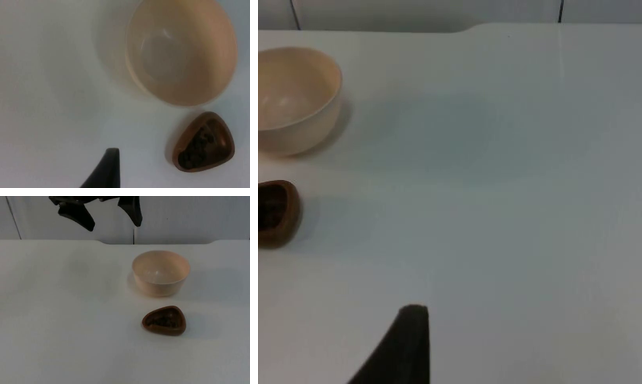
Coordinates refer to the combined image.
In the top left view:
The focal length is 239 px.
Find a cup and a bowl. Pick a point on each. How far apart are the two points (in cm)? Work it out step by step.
Cup: at (202, 146), depth ~ 33.4 cm
Bowl: at (181, 50), depth ~ 34.6 cm
Gap across the image ~ 13.7 cm
Depth gap = 34.6 - 33.4 = 1.2 cm
Distance = sqrt(gap across the image**2 + depth gap**2) = sqrt(13.7**2 + 1.2**2) = 13.8 cm
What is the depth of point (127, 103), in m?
0.33
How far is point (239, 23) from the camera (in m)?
0.38
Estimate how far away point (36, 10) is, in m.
0.31
